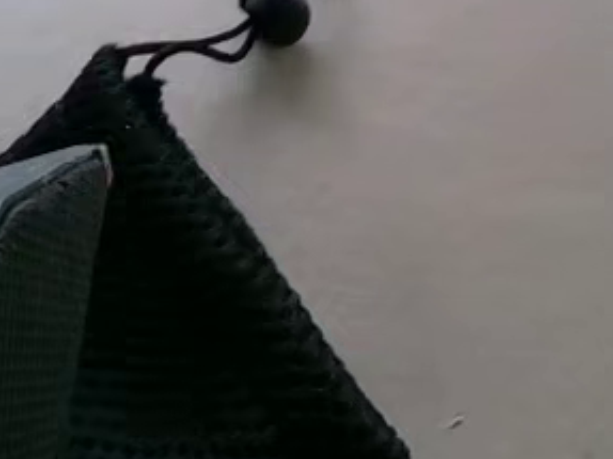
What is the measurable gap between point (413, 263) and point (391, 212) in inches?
0.46

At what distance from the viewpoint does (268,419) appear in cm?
13.3

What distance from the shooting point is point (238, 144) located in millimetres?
171

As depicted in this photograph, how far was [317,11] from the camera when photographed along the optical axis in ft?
0.62

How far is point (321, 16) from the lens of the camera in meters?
0.19

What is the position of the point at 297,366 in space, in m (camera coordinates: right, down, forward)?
(-0.001, 0.021, 0.134)

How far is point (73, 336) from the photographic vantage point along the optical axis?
0.09 meters

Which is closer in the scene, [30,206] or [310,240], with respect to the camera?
[30,206]

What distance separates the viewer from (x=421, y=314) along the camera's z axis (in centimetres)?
15.6

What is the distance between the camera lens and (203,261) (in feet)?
0.46

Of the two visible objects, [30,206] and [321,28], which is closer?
[30,206]

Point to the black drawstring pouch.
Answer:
(142, 363)

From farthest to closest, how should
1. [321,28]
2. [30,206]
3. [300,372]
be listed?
[321,28] → [300,372] → [30,206]

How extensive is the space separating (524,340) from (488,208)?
0.093 ft

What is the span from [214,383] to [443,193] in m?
0.06

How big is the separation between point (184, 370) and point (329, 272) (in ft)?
0.12

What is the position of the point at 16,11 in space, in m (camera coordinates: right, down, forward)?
(-0.063, -0.048, 0.181)

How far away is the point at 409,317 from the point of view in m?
0.15
